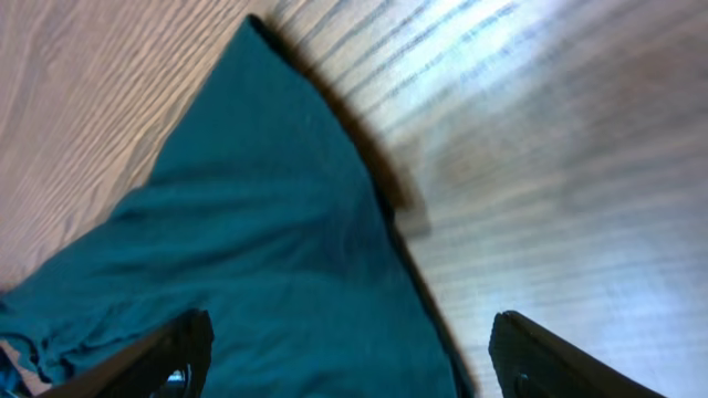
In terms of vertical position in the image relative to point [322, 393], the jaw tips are further up.
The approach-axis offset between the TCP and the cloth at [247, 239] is 0.109 m.
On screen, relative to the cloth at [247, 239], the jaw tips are lower.
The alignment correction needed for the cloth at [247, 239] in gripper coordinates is 0.061 m to the left and 0.038 m down.
